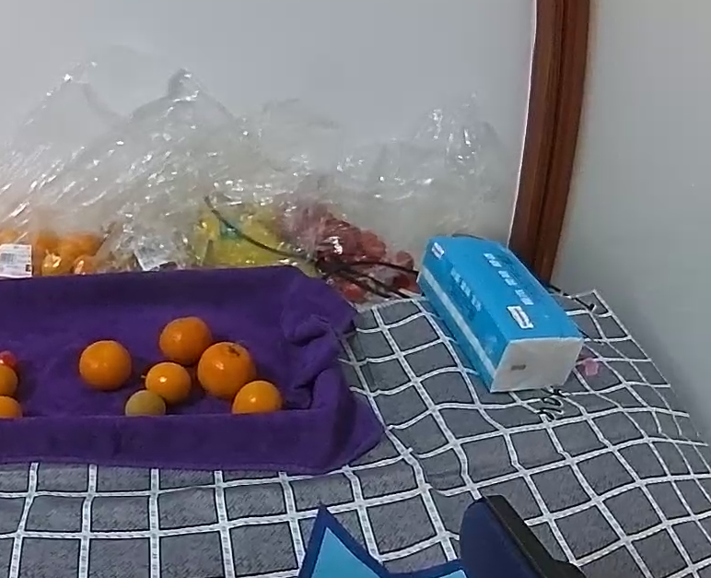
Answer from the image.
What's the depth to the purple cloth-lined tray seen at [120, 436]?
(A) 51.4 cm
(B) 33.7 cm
(B) 33.7 cm
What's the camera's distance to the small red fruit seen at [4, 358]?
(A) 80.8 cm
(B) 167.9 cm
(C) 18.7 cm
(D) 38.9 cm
(D) 38.9 cm
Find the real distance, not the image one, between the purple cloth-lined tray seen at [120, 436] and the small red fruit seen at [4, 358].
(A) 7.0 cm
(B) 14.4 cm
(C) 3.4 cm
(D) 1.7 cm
(B) 14.4 cm
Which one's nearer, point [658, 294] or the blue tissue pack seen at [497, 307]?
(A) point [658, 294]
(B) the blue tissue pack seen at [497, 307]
(B) the blue tissue pack seen at [497, 307]
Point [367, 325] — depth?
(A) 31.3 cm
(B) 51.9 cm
(B) 51.9 cm
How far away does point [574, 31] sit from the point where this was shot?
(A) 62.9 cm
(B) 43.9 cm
(A) 62.9 cm
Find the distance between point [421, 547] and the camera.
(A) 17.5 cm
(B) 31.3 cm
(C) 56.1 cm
(B) 31.3 cm
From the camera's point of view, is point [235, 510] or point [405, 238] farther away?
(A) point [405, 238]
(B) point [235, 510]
(A) point [405, 238]
